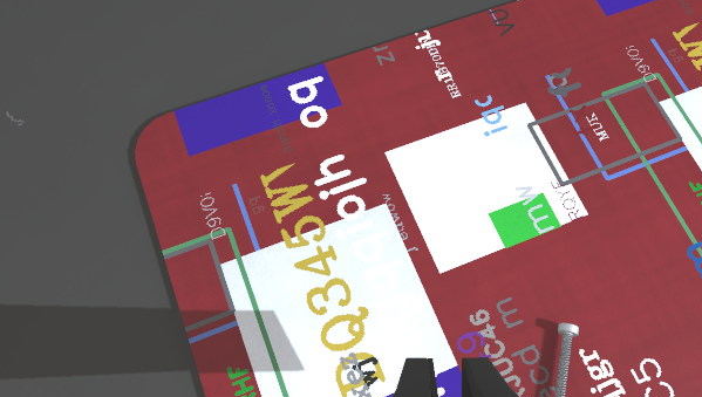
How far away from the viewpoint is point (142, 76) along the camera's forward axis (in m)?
0.23

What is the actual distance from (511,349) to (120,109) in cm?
14.4

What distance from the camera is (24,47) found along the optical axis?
9.18 inches

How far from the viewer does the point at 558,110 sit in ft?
0.72

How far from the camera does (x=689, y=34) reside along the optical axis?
23.0cm

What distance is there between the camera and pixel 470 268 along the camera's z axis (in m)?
0.20

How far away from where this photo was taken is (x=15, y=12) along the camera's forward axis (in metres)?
0.24

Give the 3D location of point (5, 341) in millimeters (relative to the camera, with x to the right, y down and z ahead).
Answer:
(-96, 40, 195)

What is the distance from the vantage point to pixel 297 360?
7.46 inches

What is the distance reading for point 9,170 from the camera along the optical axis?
21.6 cm

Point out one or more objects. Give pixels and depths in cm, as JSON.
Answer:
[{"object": "bolt", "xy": [564, 363], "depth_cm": 18.4}]

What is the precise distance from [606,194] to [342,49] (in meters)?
0.10

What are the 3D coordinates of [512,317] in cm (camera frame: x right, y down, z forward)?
(4.7, 3.5, 19.3)
